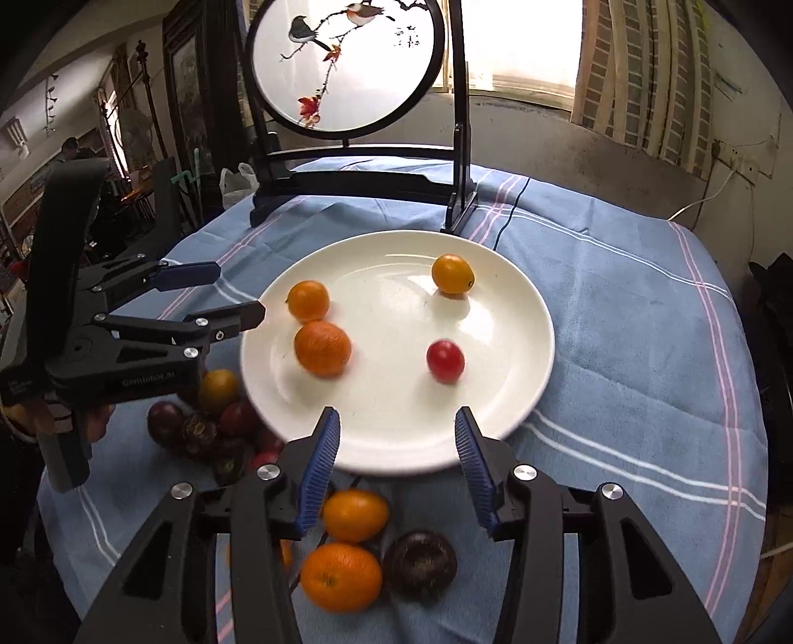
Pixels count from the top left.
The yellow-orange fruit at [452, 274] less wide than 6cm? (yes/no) Yes
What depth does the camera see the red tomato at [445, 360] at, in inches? Approx. 8.5in
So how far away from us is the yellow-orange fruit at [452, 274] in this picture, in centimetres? Approx. 27.1cm
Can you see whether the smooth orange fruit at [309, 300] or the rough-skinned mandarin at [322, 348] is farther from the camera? The smooth orange fruit
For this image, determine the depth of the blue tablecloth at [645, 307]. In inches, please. Approx. 10.5in
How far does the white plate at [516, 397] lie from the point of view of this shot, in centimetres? Approx. 19.8cm
